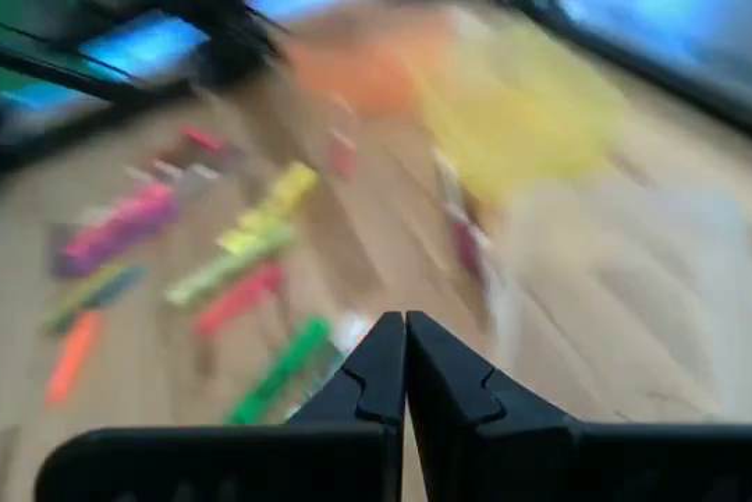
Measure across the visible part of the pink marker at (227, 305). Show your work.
Physical size ≈ 8.3 cm
Endpoints: (196, 327), (280, 269)
Size in pixels = √((280 - 196)² + (327 - 269)²) = 102 px
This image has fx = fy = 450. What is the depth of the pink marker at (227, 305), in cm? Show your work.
Depth = focal length × physical size / size in pixels = 450 × 8.3 / 102 = 36.6 cm
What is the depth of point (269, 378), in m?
0.31
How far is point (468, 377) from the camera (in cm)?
7.1
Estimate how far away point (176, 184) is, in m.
0.51
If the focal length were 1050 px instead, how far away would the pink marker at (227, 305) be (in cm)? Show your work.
Depth = focal length × physical size / size in pixels = 1050 × 8.3 / 102 = 85.4 cm
